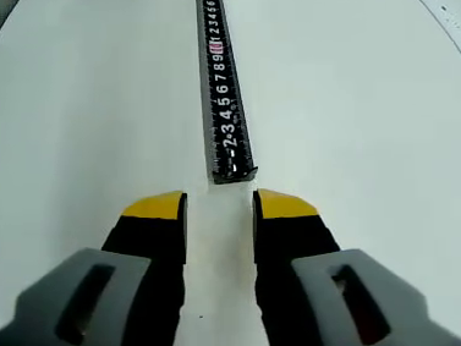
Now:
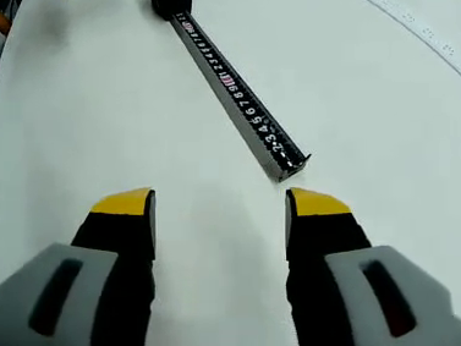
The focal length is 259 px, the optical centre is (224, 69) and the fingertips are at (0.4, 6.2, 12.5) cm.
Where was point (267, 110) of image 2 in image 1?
[240, 94]
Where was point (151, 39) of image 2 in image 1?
out of view
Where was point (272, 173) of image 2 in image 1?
[210, 172]
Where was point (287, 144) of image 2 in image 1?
[242, 144]
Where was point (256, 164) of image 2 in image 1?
[202, 156]
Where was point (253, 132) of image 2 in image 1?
[211, 115]
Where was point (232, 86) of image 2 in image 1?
[218, 55]
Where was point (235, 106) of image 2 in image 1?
[207, 79]
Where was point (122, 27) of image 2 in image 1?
out of view
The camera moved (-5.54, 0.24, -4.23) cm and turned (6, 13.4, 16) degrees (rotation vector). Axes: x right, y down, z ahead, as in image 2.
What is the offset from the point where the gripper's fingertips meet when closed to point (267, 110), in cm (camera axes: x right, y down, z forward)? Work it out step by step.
Same point in image 1: (240, 94)
Lens distortion: small
Corrected for the turn = (240, 94) rotated by (-6, -13.4, -16) degrees = (190, 125)
Shift in x = 190 − 267 = -77 px
Pixels from centre = 190 − 224 = -34 px
Depth = (focal length × move right − pixels from centre × move ahead) / shift = (259 × (-5.54) − (-34) × (-4.23)) / (-77) = (-1434.86 − 143.82) / (-77) = -1578.68 / (-77) = 20.5 cm
Right of the camera = (x − centre x) × depth / focal length = (267 − 224) × 20.5 / 259 = 3.4 cm
Down from the camera = (y − centre y) × depth / focal length = (110 − 69) × 20.5 / 259 = 3.2 cm
From the fingertips = (right, down, depth) − fingertips = (3.4, 3.2, 20.5) − (0.4, 6.2, 12.5) = (3.0, -3.0, 8.0) cm
Between the fingers? no
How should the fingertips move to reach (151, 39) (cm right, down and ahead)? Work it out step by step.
Same point in image 1: out of view, so can't triangulate
Depth by eye ≈ 29.3 cm
Right of the camera ≈ -8.6 cm
Down from the camera ≈ -3.5 cm
From the fingertips = (right, down, depth) − fingertips = (-8.6, -3.5, 29.3) − (0.4, 6.2, 12.5) = (-9.0, -9.7, 16.8) cm
Between the fingers? no
